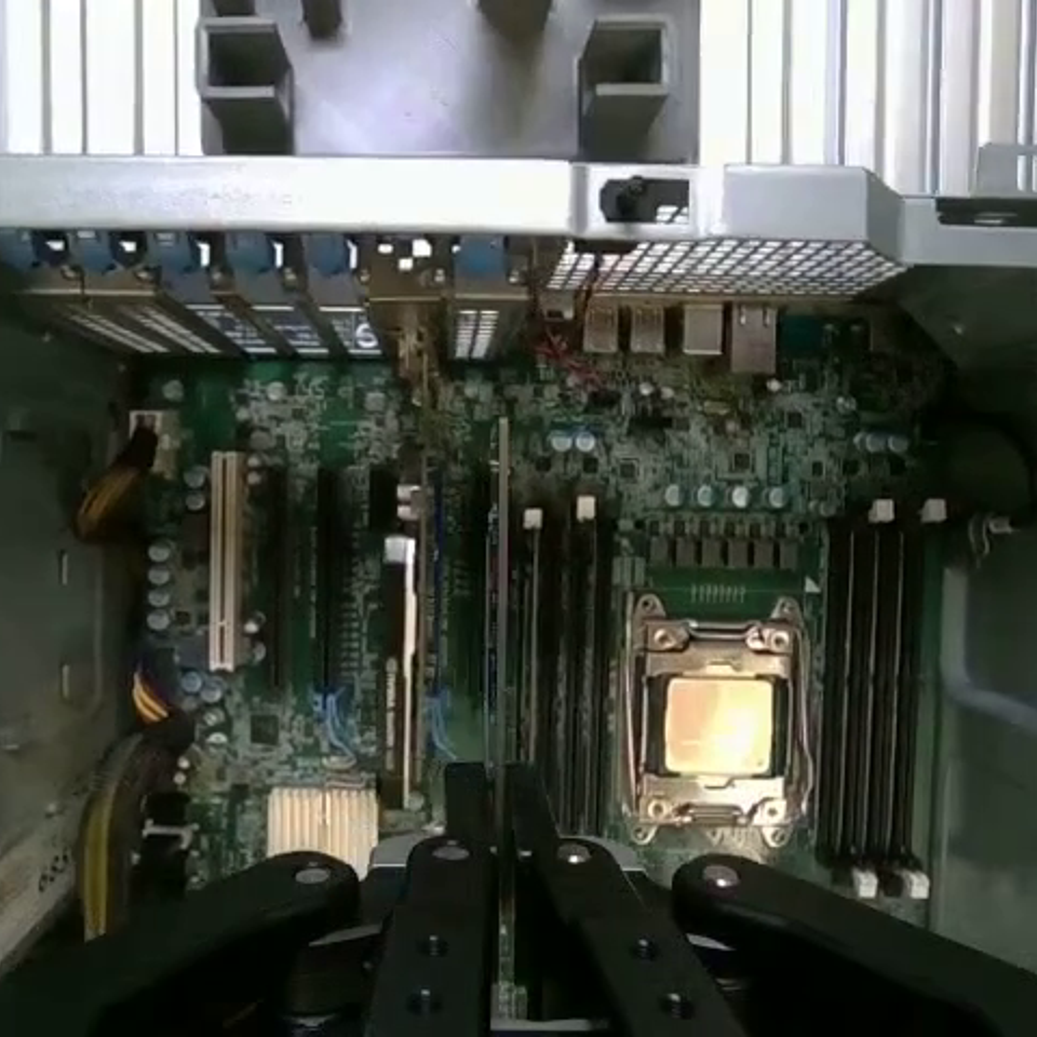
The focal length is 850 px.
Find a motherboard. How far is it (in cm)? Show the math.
Position in the image: (634, 571)
Edge pixels: (139, 581), (931, 613)
Size in the image = √((931 - 139)² + (613 - 581)²) = 793 px
True size ≈ 32.1 cm
Depth = focal length × true size / size in the image = 850 × 32.1 / 793 = 34.4 cm
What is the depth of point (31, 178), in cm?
19.0
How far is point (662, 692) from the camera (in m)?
0.340
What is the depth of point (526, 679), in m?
0.341
